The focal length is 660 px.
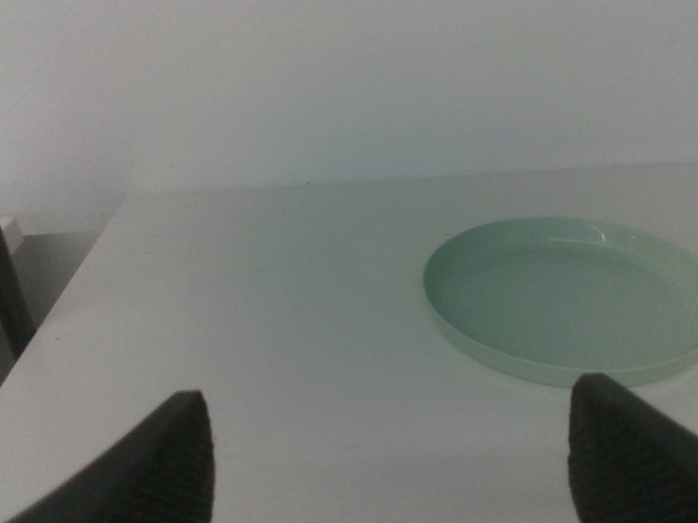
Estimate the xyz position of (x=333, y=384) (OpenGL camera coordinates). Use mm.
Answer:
(-9, -70, -374)

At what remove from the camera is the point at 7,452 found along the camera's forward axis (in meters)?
0.346

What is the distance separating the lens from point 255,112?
600 mm

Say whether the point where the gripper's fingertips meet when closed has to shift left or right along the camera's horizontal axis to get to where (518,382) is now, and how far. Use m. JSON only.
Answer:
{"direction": "right", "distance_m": 0.085}

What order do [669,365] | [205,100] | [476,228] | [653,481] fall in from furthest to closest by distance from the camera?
[205,100] → [476,228] → [669,365] → [653,481]

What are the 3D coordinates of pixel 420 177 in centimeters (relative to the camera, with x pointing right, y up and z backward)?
(6.9, 8.1, -63.2)

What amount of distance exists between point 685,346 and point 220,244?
1.140ft

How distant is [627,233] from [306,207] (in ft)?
0.893

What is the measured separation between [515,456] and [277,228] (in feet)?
1.007

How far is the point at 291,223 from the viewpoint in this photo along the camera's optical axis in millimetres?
566

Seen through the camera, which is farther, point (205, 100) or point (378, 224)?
point (205, 100)

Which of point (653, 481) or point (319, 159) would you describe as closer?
point (653, 481)

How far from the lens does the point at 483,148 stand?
2.017 ft

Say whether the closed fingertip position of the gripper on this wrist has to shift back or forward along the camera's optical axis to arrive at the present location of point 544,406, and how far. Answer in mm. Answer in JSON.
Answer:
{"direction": "forward", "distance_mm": 227}

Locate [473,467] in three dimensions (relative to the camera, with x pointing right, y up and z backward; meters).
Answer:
(0.059, -0.098, -0.312)

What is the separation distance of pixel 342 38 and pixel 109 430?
14.63 inches

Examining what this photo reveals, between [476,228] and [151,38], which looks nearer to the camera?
[476,228]

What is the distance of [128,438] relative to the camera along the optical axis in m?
0.098

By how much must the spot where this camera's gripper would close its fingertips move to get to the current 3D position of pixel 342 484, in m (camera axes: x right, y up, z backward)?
(-0.013, -0.076, -0.191)

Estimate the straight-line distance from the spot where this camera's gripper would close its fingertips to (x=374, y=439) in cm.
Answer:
22.5

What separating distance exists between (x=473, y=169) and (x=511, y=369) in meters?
0.304

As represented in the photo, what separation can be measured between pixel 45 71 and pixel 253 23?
0.186 m

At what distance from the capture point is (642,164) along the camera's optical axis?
24.53 inches

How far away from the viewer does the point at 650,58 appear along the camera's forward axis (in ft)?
1.876

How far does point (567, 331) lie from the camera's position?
397 millimetres

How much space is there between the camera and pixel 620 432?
94mm

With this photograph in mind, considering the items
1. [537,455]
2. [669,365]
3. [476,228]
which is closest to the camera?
[537,455]
